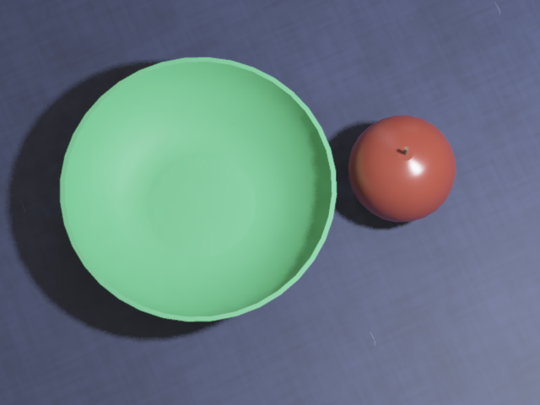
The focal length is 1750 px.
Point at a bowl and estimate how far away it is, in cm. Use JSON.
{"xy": [198, 189], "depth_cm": 118.1}
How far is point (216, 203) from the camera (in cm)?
117.8
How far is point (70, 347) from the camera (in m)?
1.154
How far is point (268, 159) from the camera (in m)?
1.182
